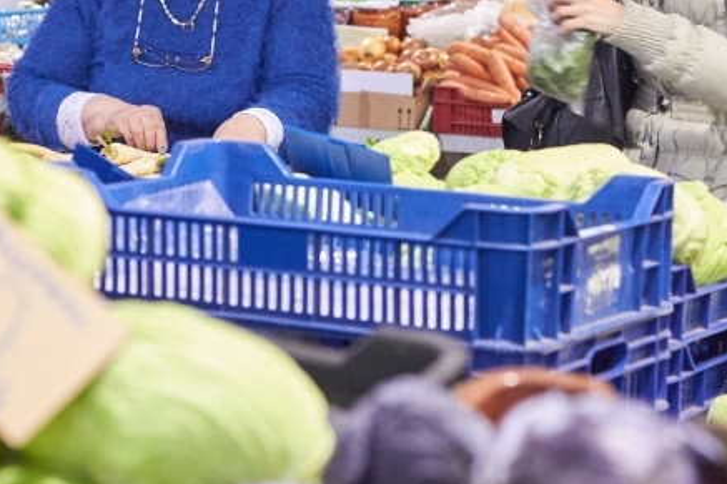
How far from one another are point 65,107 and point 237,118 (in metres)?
0.37

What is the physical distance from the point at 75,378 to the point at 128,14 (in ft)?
7.30

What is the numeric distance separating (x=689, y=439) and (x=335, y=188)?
1.18 metres

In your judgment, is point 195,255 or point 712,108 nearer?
point 195,255

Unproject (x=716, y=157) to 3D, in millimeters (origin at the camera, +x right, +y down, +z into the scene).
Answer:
(712, -172, 3603)

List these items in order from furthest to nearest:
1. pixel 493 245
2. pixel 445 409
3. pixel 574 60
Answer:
pixel 574 60 → pixel 493 245 → pixel 445 409

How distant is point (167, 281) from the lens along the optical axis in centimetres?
206

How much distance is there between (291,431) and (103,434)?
15 cm

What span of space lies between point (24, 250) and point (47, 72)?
87.2 inches

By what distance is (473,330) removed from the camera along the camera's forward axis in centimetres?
190

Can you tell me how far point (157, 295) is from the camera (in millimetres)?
2076

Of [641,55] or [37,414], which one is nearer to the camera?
[37,414]

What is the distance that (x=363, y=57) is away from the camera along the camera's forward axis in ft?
19.1

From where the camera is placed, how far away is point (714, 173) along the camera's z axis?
11.9 ft

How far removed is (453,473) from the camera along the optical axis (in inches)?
47.3

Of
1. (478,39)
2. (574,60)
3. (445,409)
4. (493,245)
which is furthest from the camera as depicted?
(478,39)

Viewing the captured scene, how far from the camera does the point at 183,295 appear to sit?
204 cm

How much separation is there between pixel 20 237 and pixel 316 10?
2.18 meters

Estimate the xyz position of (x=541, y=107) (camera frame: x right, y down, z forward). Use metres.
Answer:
(0.37, -0.28, 3.72)

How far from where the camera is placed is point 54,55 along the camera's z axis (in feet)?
11.3

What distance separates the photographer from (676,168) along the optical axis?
3.64 meters

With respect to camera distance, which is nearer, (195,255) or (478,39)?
(195,255)

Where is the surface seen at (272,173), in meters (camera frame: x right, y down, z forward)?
(-0.12, -0.09, 2.35)
